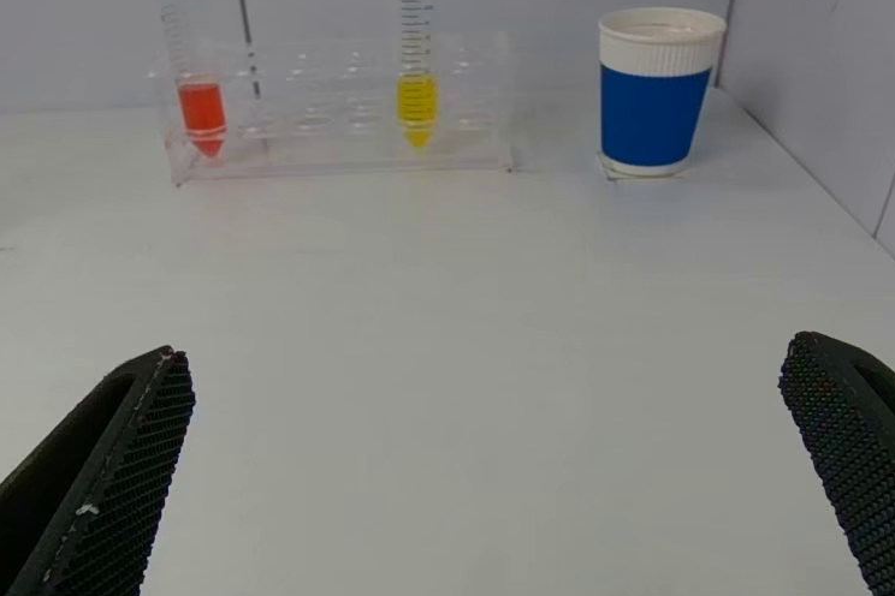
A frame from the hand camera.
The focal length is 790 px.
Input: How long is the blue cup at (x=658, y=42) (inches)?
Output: It's 4.2 inches long.
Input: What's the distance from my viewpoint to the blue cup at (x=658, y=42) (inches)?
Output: It's 18.0 inches away.
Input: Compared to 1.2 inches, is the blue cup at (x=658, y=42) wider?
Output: yes
